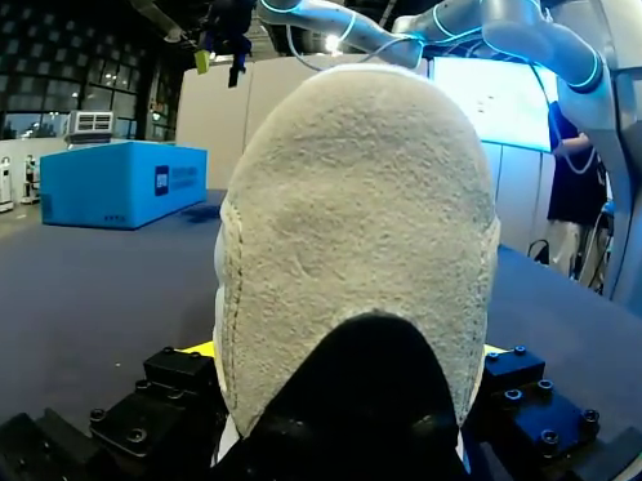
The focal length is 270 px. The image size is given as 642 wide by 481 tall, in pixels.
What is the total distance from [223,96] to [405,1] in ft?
13.59

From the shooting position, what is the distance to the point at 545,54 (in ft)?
0.91

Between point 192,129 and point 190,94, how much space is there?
0.38 meters

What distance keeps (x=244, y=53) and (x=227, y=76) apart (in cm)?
227.7

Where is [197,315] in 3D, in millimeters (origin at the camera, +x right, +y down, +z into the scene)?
(-89, 54, 177)

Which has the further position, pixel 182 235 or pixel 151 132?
pixel 151 132

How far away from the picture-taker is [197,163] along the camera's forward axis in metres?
0.63

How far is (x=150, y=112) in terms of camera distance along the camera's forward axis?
15.378 ft

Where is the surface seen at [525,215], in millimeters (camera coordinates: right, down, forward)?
(1914, -222, 2036)

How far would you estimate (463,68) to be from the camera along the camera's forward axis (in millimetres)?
1512

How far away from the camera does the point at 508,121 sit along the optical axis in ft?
4.61

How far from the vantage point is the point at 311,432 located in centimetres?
4.5

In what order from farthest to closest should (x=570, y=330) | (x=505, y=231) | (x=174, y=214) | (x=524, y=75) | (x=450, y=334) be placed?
(x=505, y=231) > (x=524, y=75) > (x=174, y=214) > (x=570, y=330) > (x=450, y=334)

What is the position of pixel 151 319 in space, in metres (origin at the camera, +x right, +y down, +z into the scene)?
(-0.122, 0.056, 0.161)

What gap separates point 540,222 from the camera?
1942mm

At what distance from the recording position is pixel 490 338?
6.18 inches

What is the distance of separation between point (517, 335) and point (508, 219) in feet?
8.41

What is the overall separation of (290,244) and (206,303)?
0.552ft

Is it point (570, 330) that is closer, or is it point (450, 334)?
point (450, 334)

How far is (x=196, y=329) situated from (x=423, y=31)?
75.3cm

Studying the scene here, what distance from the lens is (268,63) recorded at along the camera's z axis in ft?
6.95

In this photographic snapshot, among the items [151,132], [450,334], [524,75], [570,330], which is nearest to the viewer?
[450,334]

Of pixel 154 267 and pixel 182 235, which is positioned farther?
pixel 182 235
